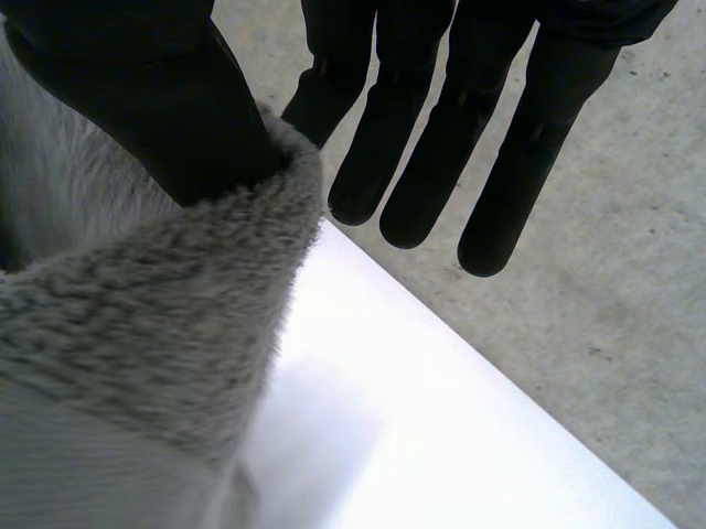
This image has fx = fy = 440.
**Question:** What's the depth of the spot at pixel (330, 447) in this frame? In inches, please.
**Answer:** ~15.6 in

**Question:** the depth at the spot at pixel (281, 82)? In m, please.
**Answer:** ~0.718 m

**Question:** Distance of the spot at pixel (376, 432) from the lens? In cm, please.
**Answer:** ~43.3 cm

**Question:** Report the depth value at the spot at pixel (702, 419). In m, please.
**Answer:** ~0.517 m

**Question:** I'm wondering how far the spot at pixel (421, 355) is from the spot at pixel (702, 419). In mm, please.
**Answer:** ~341 mm

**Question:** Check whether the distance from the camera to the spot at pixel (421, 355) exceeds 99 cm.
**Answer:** nope

